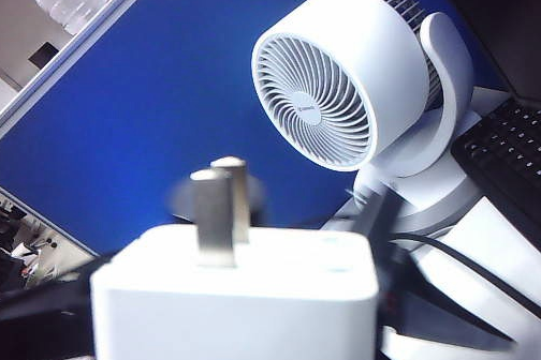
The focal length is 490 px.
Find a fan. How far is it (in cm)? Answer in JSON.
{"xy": [350, 70], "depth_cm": 47.2}
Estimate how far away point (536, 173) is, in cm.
48.3
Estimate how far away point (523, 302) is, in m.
0.424
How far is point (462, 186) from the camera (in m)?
0.558
